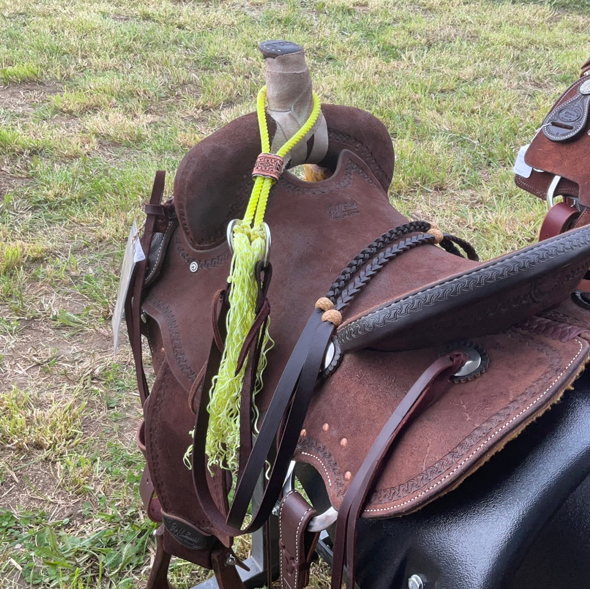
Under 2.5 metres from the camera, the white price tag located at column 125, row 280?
Yes
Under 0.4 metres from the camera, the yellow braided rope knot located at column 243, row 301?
No
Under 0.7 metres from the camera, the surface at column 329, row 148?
No
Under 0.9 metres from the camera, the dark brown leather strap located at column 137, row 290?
No
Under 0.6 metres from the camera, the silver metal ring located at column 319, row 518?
No
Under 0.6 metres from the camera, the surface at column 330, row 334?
No
